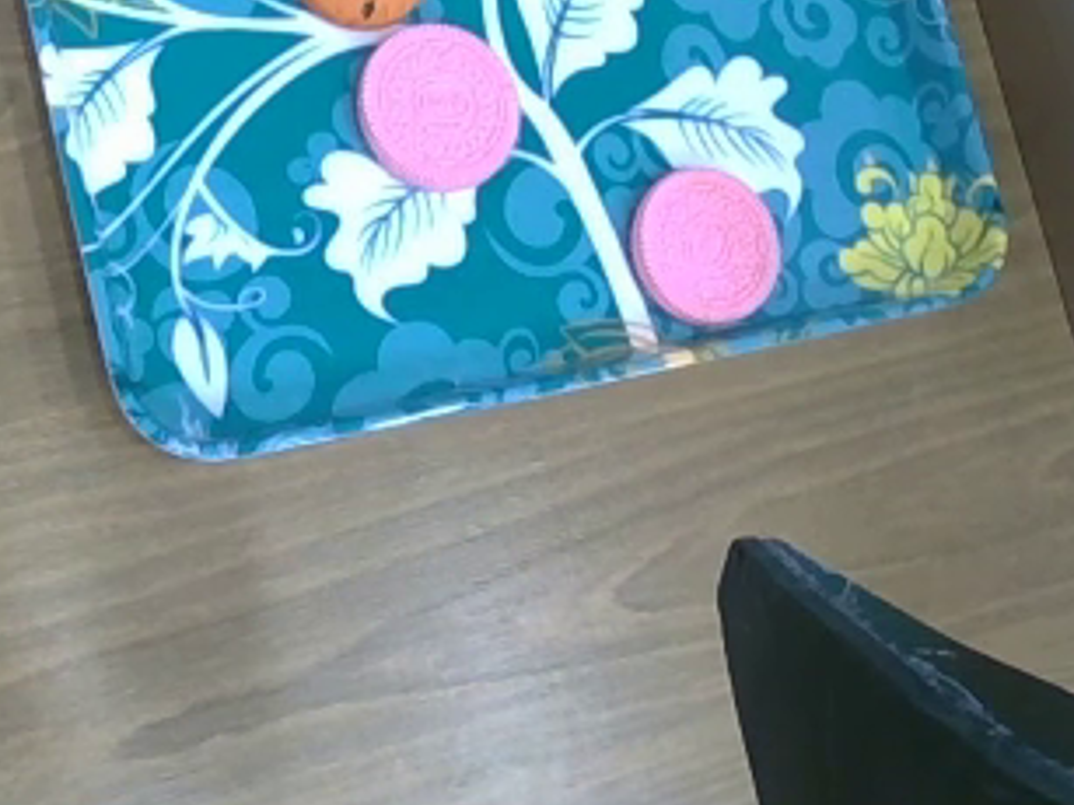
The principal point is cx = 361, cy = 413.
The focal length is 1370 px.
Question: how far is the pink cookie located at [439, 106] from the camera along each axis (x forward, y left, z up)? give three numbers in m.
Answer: (0.357, -0.020, 0.080)

